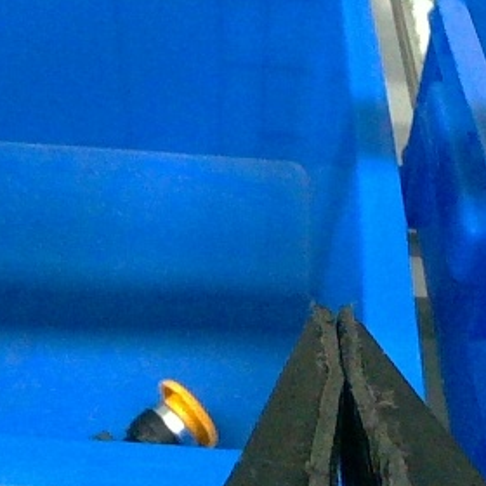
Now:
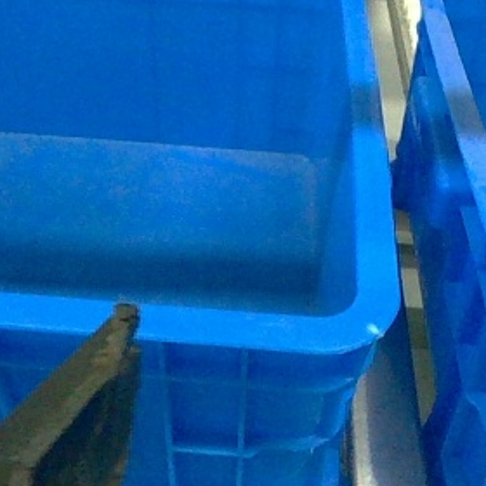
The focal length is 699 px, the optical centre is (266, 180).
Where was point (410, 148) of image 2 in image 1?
[421, 158]
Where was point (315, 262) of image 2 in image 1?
[309, 297]
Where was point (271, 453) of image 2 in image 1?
out of view
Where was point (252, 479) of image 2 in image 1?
out of view
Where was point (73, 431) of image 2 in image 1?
on the gripper
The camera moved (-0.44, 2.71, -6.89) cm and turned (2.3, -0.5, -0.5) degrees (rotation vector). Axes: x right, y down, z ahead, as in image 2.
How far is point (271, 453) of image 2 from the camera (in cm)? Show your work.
Match in image 1: out of view, so can't triangulate
Estimated depth ~ 27.4 cm
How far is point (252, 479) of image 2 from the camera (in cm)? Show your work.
Match in image 1: out of view, so can't triangulate
Estimated depth ~ 28.9 cm
